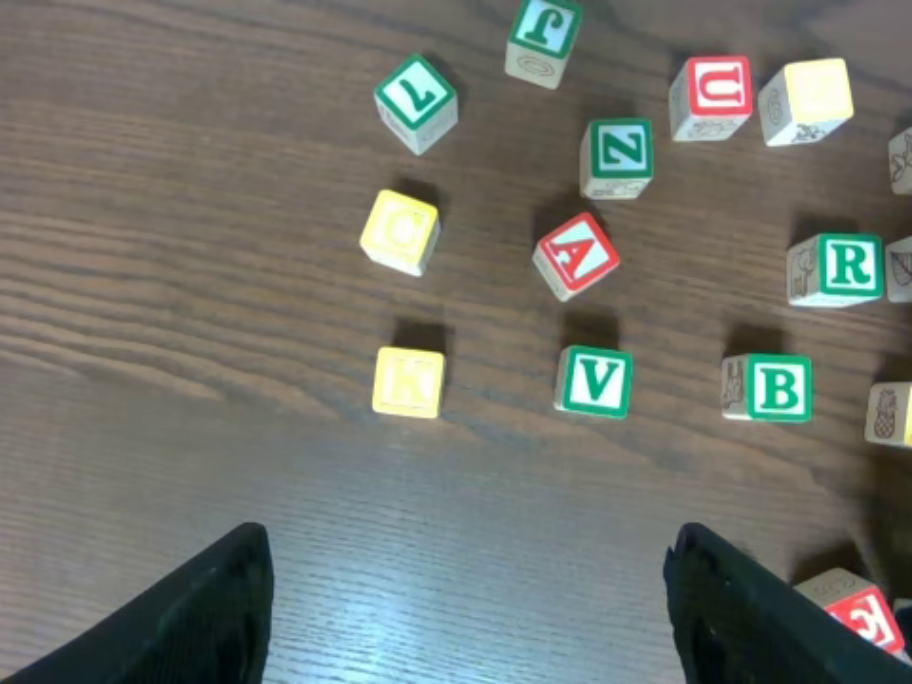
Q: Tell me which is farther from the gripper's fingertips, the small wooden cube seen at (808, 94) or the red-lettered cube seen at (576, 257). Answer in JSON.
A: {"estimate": "small wooden cube"}
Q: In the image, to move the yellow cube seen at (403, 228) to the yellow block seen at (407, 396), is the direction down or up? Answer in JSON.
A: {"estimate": "down"}
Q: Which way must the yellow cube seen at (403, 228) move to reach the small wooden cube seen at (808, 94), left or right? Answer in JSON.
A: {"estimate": "right"}
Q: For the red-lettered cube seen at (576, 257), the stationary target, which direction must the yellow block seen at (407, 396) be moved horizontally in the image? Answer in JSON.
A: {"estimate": "right"}
